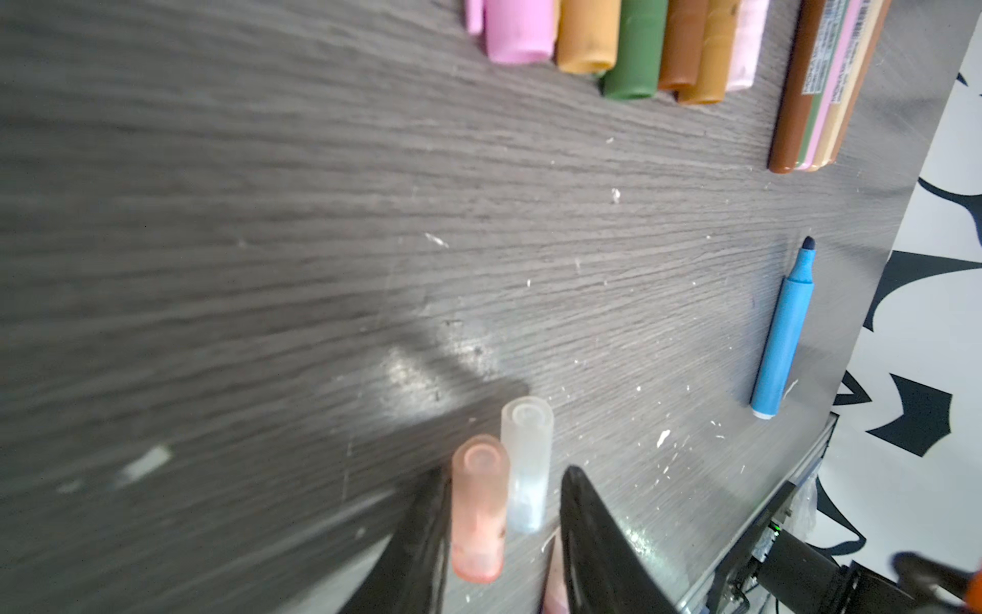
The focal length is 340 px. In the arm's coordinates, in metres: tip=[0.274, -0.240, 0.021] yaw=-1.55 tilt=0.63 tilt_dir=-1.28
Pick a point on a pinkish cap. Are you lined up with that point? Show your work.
Pinkish cap: pixel (478, 510)
Spot straight below the gripper: (500, 491)
Offset right in the picture ≈ -0.008 m
Offset up in the picture ≈ -0.001 m
Picture right, in the arm's axes = (cos(yaw), sin(yaw)) = (cos(-1.55), sin(-1.55)) = (0.021, -1.000)
Picture up, in the arm's axes = (-sin(yaw), cos(yaw)) = (1.000, 0.021)
Move = offset right × picture right + offset up × picture up = -0.008 × (0.021, -1.000) + (-0.001) × (1.000, 0.021) = (-0.001, 0.008) m
Goal = tip + move = (0.274, -0.240) + (-0.001, 0.008) = (0.273, -0.232) m
Length of the move = √((-0.001)² + 0.008²) = 0.008 m
Lined up (within 0.02 m)? 0.008 < 0.02, so yes
